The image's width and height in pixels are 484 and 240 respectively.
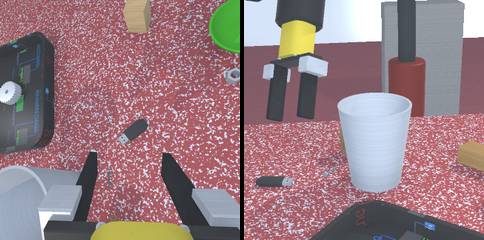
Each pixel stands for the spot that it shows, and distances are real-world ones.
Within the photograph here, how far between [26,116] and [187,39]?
310 mm

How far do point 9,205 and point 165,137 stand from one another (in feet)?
0.69

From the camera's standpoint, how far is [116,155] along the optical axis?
231 mm

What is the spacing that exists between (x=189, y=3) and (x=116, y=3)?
12.8 centimetres

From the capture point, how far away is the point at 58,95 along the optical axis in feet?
0.94

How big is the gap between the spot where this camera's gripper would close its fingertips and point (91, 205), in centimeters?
12.3

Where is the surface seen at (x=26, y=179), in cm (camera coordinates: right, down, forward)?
(-11.6, 7.4, 18.8)

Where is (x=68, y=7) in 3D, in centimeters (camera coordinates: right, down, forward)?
(-11.2, -24.2, 33.1)

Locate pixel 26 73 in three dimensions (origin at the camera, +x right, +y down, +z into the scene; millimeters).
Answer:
(-197, -97, 318)

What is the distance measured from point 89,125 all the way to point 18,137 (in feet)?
0.48

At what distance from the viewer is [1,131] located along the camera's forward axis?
0.989 feet

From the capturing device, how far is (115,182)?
0.729ft

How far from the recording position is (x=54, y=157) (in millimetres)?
258

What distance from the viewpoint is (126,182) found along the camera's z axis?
0.22 meters

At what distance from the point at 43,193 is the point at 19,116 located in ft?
0.53

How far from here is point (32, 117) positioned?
28.7cm

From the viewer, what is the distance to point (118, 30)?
0.28 meters

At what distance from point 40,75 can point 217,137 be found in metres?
0.32

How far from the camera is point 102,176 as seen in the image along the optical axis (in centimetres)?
22.9
